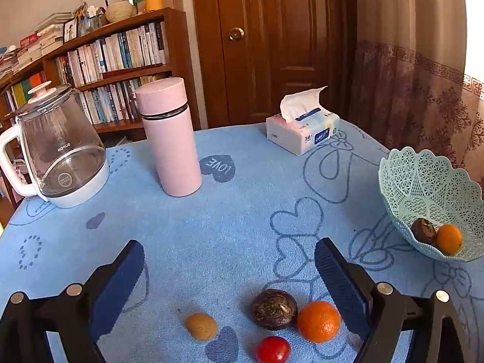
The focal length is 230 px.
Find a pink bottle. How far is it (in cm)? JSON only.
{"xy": [170, 136], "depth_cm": 28.2}
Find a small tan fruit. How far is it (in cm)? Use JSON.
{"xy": [201, 325], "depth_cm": 16.6}
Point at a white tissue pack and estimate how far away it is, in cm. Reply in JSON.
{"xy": [303, 133], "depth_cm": 37.4}
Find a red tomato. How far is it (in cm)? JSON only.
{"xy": [273, 350], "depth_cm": 14.2}
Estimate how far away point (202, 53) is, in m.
1.063
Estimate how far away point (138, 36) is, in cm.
87.6
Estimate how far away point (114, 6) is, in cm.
73.1
